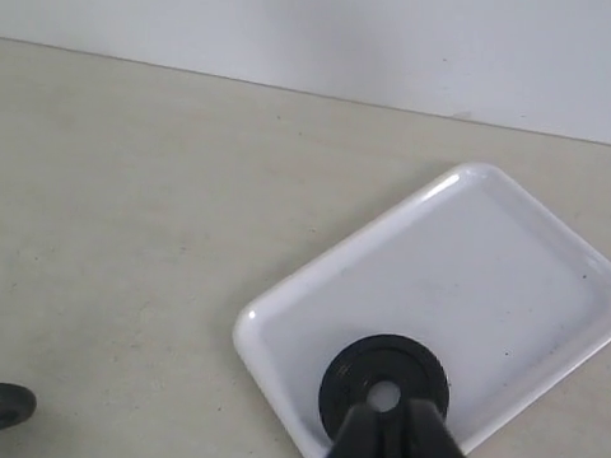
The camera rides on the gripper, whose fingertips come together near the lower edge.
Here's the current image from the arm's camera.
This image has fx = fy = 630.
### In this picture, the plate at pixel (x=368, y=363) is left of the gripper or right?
left

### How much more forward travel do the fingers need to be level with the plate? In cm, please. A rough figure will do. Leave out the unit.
31

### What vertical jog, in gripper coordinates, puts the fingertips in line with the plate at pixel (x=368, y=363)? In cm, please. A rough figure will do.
down 15

